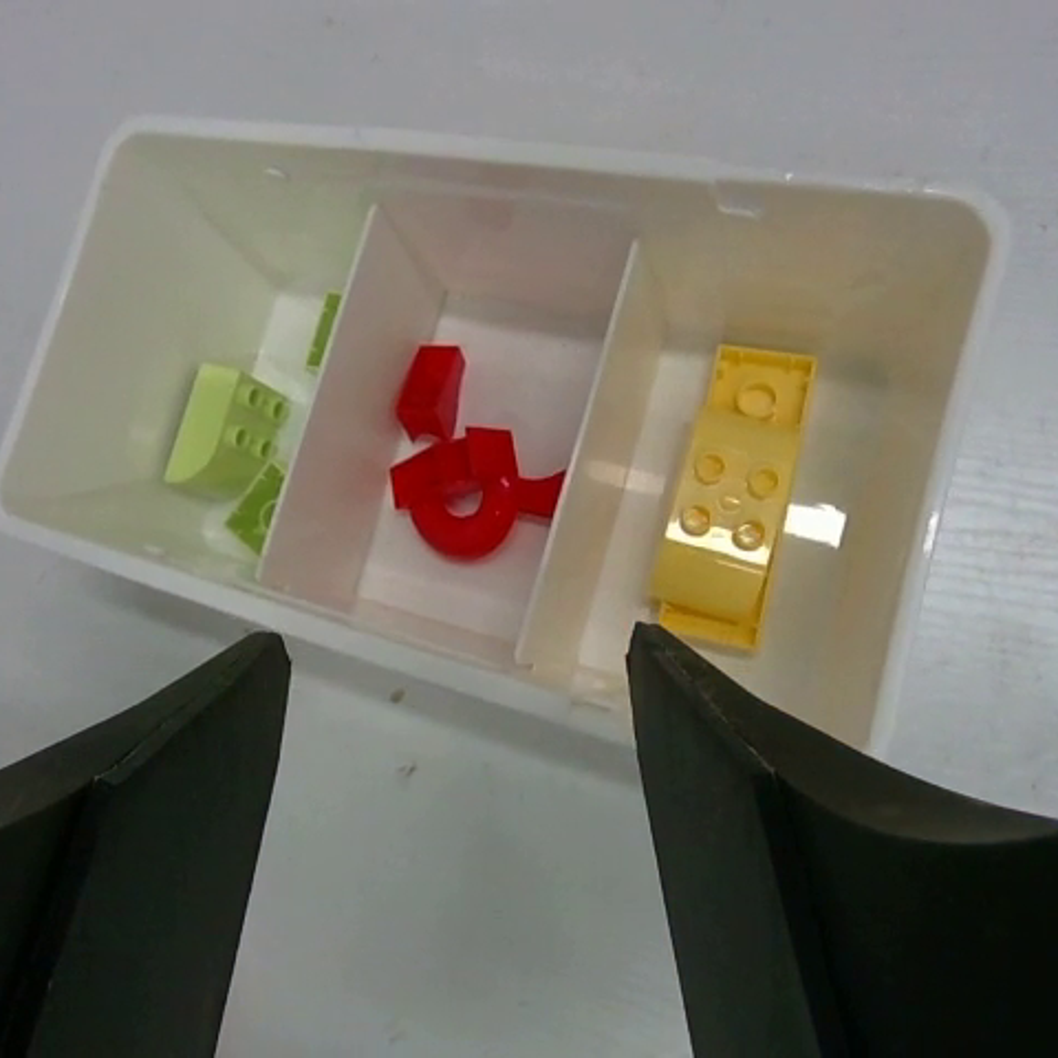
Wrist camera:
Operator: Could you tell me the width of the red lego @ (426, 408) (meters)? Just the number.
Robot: 0.020
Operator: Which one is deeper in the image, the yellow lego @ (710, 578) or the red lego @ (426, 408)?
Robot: red lego
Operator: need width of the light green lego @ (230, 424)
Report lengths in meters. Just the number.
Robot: 0.037
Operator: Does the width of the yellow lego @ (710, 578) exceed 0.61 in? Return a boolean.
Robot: true
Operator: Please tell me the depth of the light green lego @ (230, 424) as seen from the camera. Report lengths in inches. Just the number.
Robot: 12.7
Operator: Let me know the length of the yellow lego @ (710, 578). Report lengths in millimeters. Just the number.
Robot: 96
